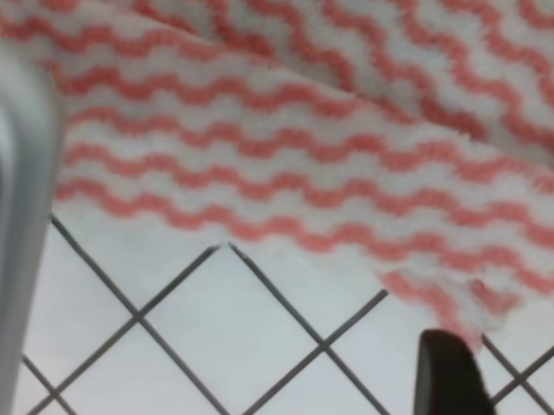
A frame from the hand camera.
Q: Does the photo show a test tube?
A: no
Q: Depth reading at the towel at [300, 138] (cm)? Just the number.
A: 19.9
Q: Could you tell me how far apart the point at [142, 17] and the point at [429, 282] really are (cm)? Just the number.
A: 12.1
